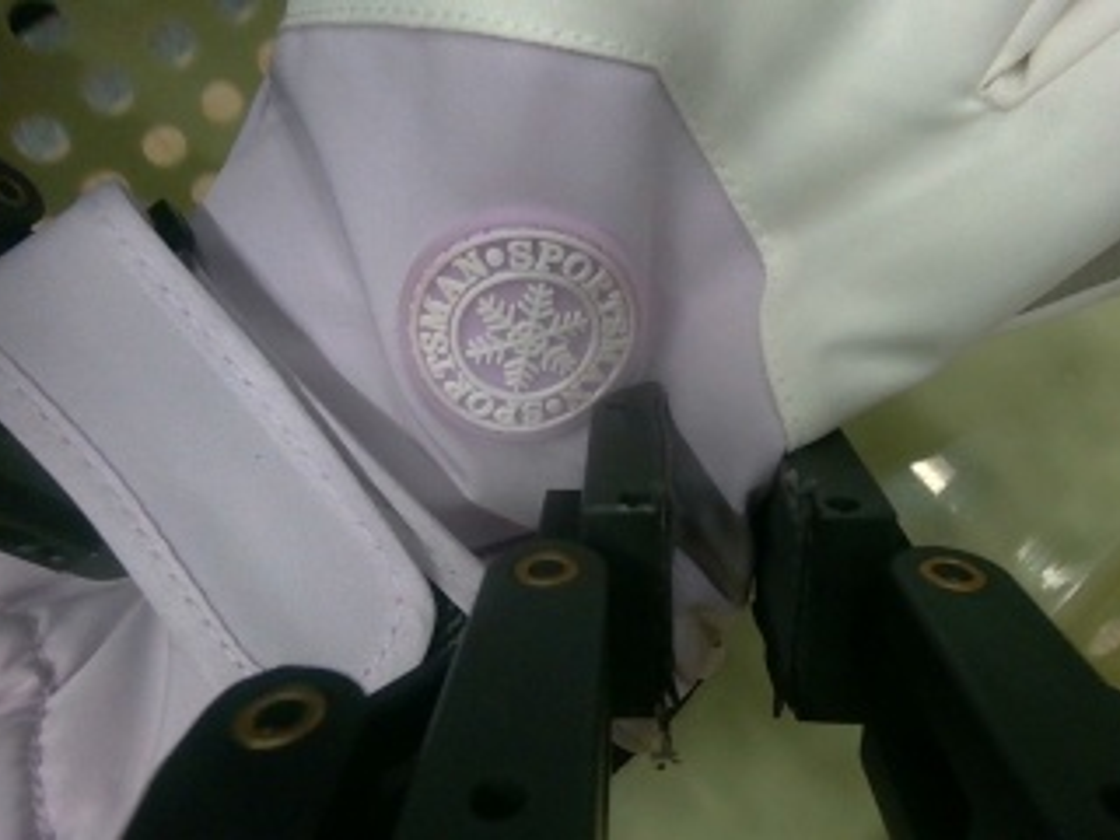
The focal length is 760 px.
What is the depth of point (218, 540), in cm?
8.0
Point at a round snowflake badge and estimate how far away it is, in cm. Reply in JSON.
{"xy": [523, 320], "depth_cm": 8.5}
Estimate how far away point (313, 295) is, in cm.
8.7
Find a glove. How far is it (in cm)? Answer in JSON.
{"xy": [561, 201], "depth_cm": 8.2}
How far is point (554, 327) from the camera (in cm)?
8.5
